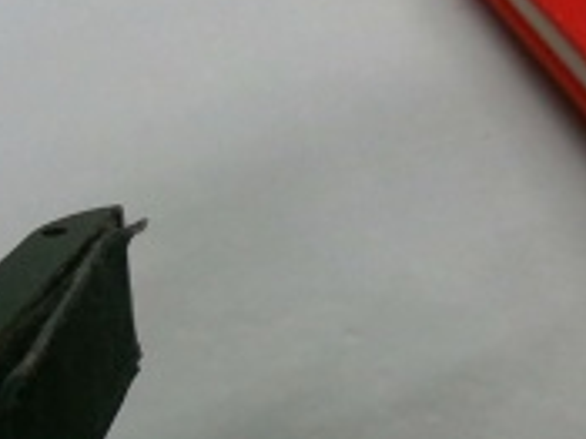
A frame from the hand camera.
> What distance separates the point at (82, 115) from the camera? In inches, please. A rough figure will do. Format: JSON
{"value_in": 7}
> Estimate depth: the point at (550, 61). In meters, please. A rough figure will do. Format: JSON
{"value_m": 0.15}
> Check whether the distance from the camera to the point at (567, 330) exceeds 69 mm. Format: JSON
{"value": true}
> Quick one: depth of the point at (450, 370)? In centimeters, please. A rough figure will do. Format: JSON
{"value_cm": 13}
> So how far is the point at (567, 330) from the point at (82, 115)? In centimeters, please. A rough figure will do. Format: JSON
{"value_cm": 11}
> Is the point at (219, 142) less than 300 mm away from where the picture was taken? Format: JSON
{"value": true}
